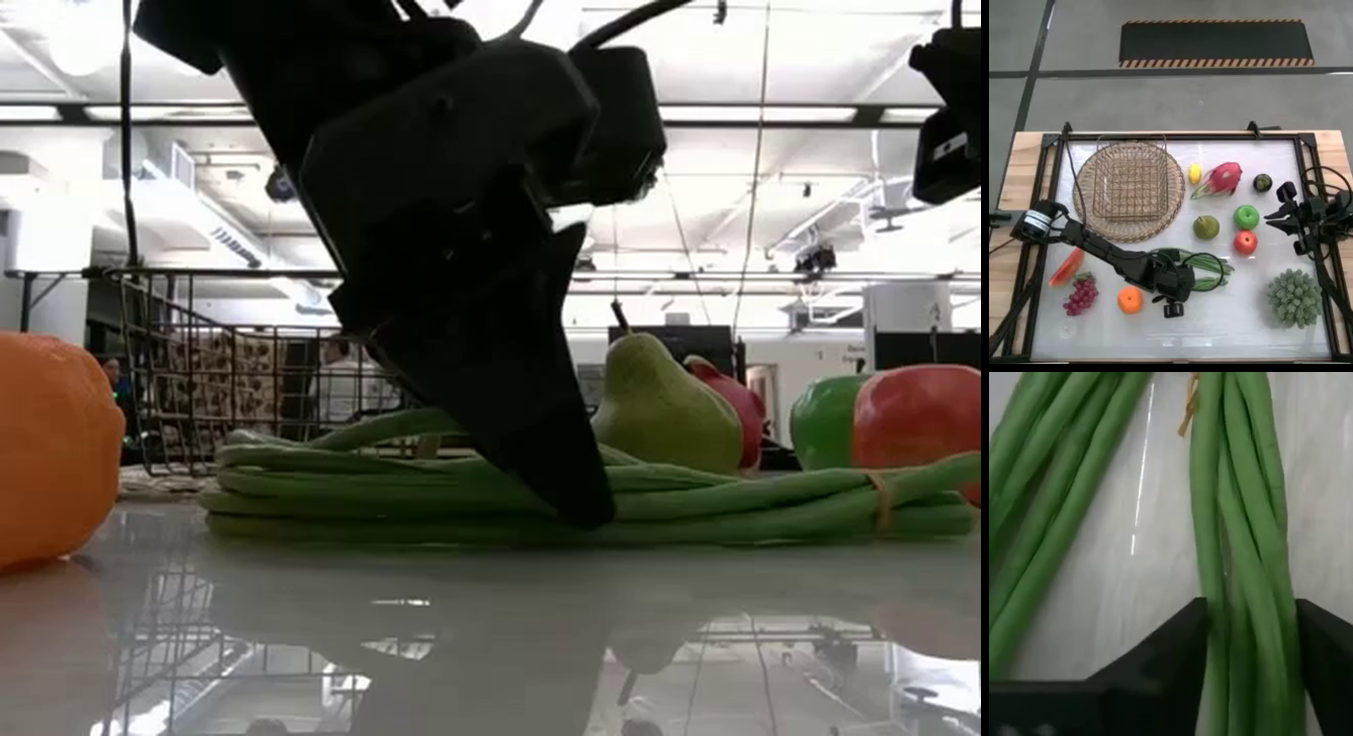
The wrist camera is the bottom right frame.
offset from gripper axis to the beans located at x=1249, y=635: left 0.001m and down 0.005m
the beans located at x=1249, y=635 distance from viewpoint: 0.105m
